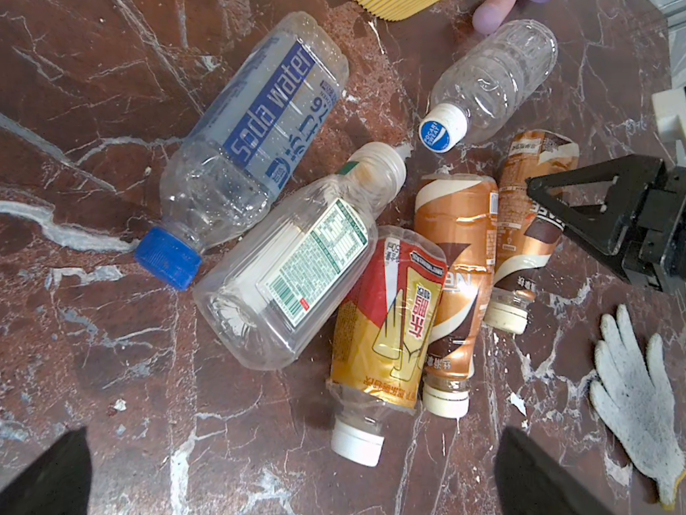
Checking alignment: is the blue-labelled bottle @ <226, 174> over 2 cm off the gripper's pointing line?
=> yes
Looking at the image, are the gripper's fingertips to the left or to the right of the blue cap @ <165, 256>?
=> right
If someone slid the blue-labelled bottle over to the blue cap @ <165, 256>, would it travel up or down in the frame?
=> down
Would the fingertips end up beyond the blue cap @ <165, 256> if the gripper moved forward exactly 31 cm?
=> yes
